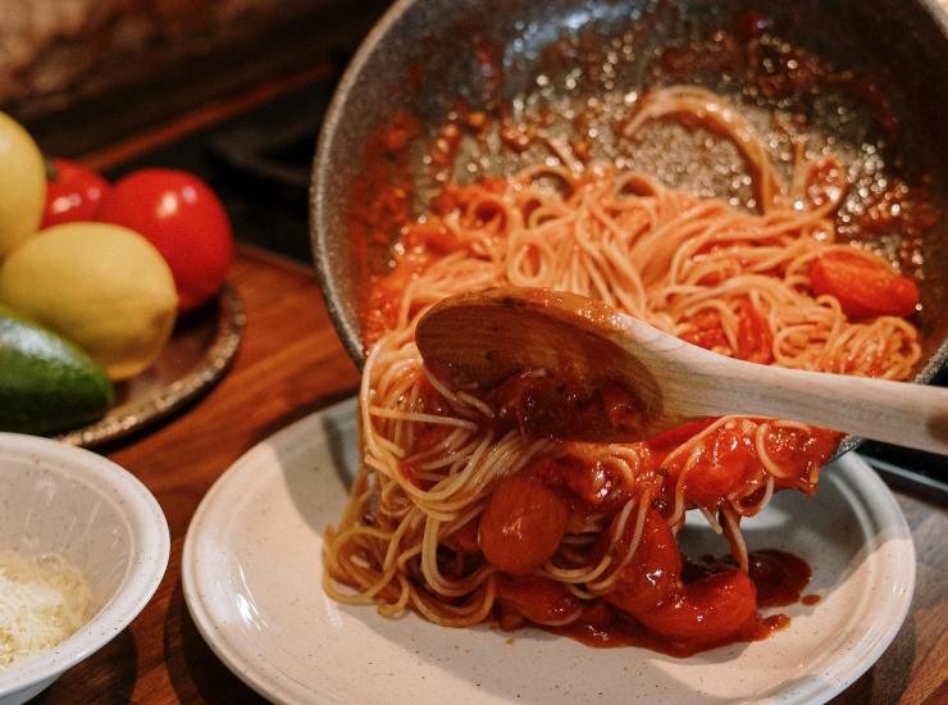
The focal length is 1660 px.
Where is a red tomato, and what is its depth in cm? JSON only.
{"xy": [177, 227], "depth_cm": 75.0}
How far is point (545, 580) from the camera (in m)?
0.572
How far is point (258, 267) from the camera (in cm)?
82.2
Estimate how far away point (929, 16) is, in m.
0.625
